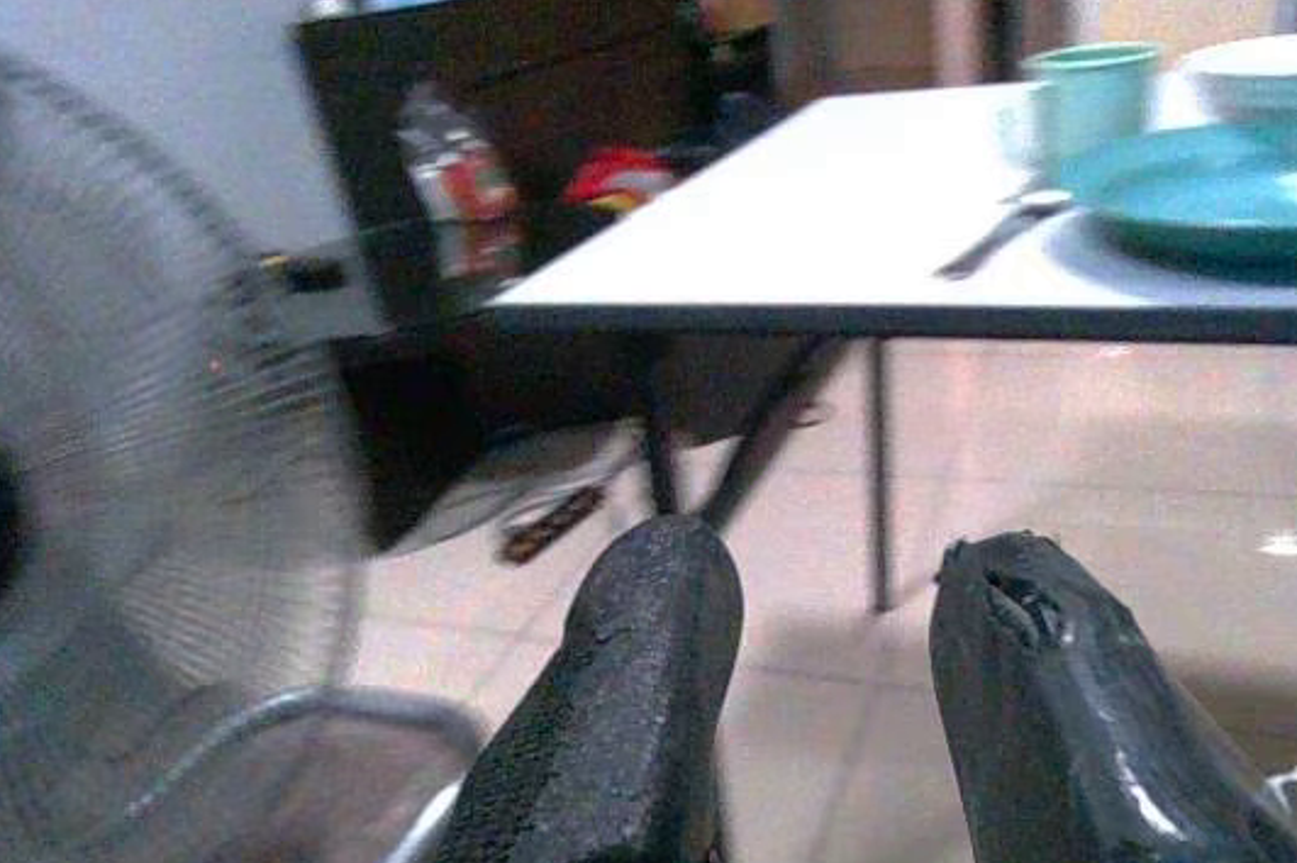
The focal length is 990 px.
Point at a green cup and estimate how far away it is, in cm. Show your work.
Location: (1093, 98)
Edges: (1034, 115), (1152, 99)
Size in pixels = √((1152 - 1034)² + (115 - 99)²) = 119 px
True size ≈ 7.2 cm
Depth = focal length · true size / size in pixels = 990 · 7.2 / 119 = 59.9 cm
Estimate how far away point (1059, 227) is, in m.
0.550
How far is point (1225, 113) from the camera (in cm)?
58.6
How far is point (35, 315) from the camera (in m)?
0.447
